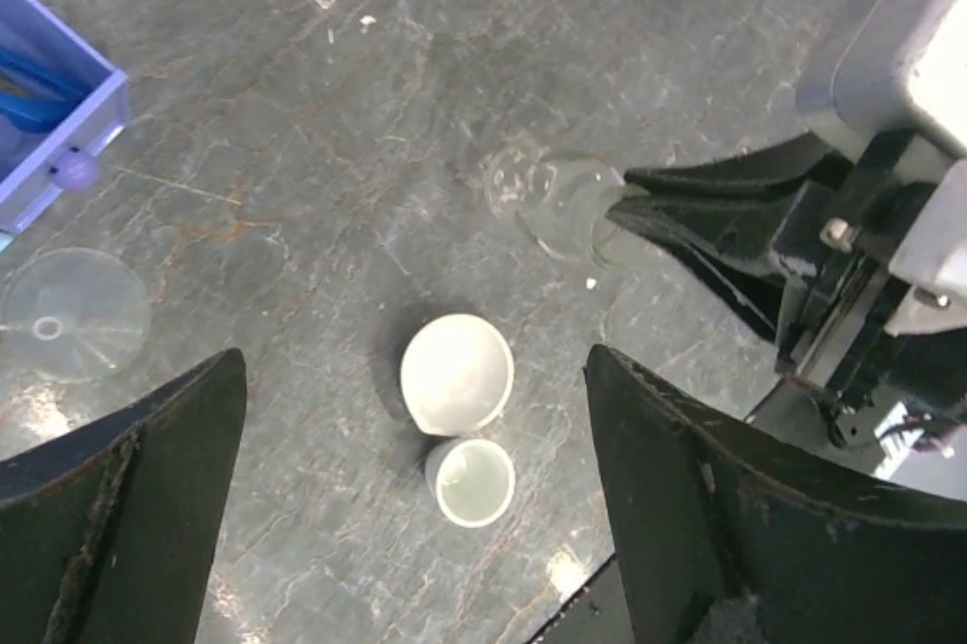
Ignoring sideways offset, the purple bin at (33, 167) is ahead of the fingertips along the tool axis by 10.6 cm.
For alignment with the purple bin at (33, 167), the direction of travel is left.
